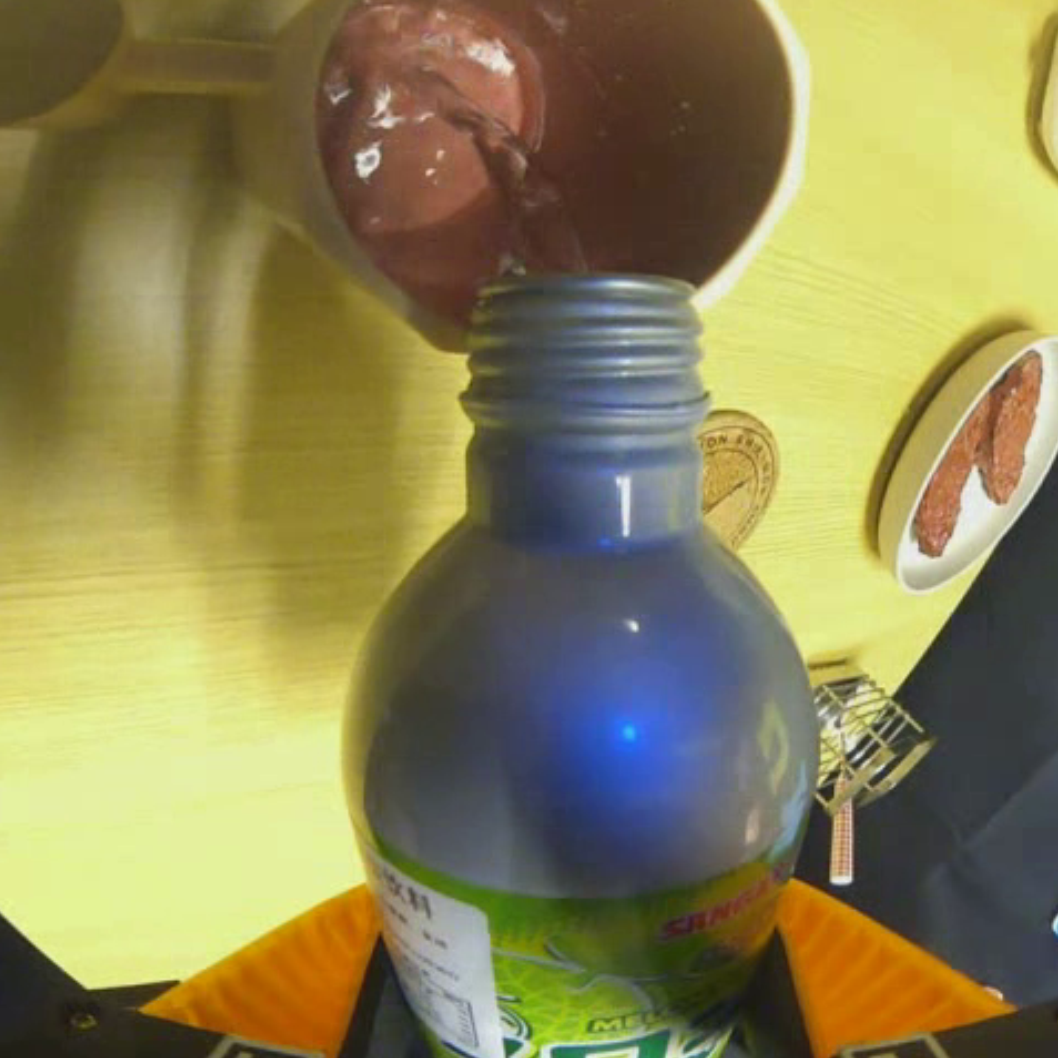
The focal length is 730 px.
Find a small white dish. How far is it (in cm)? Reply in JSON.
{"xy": [979, 524], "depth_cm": 43.7}
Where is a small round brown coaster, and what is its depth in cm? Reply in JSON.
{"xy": [733, 435], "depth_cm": 28.7}
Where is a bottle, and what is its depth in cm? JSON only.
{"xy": [575, 713], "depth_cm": 7.3}
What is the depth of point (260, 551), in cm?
21.4
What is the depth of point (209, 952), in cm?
34.4
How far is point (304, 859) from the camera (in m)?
0.32
